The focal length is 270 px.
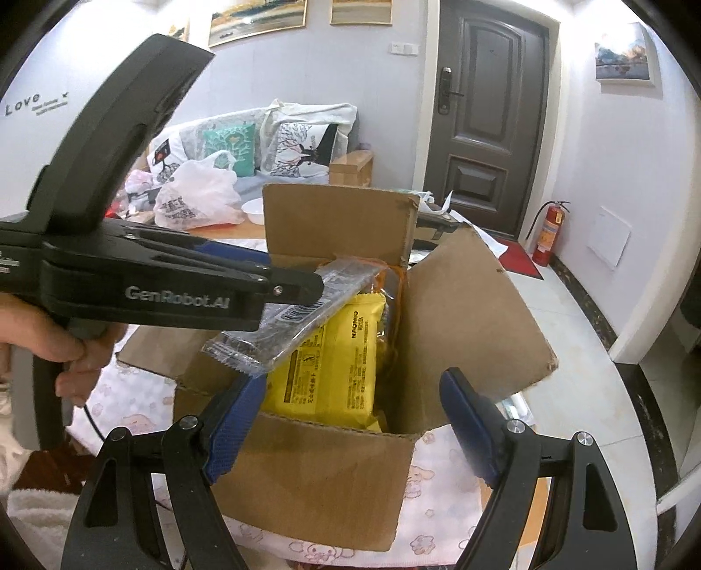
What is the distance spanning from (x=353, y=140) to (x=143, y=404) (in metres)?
1.730

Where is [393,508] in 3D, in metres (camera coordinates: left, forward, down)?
(-0.022, 0.103, 0.104)

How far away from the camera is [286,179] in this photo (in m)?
1.437

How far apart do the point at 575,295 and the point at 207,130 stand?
274.4 cm

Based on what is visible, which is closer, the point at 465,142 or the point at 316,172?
the point at 316,172

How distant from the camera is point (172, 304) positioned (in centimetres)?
7.0

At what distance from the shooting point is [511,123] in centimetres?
143.2

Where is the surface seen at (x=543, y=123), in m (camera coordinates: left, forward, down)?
(-1.477, 1.314, -1.331)

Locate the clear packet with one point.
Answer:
[302,315]

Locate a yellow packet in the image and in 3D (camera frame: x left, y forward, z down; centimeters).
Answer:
(333, 364), at (0.9, 14.8, 3.7)

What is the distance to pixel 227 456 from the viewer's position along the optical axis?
70 millimetres

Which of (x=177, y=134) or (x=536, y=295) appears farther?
(x=177, y=134)

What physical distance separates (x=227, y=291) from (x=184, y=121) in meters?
2.425

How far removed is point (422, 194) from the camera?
142.3 cm

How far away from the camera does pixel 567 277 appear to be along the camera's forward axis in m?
1.388

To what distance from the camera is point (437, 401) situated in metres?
0.125

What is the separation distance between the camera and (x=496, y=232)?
197.7 centimetres

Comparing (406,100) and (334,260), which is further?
(406,100)

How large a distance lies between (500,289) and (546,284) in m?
1.749
